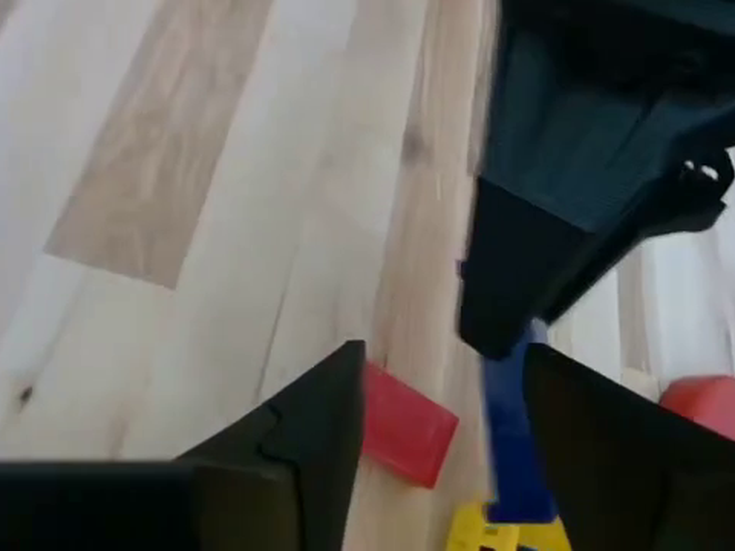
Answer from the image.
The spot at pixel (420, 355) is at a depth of 0.25 m.
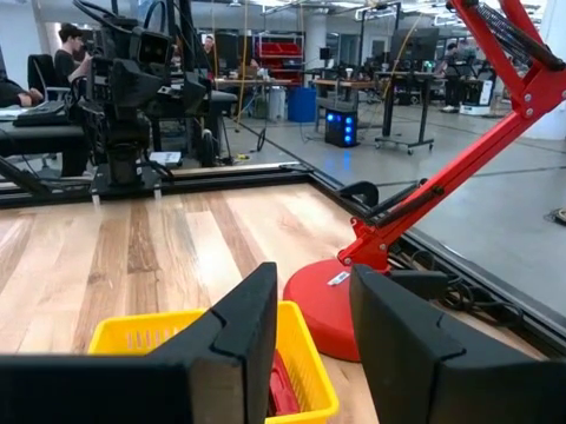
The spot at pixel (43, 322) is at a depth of 0.37 m.
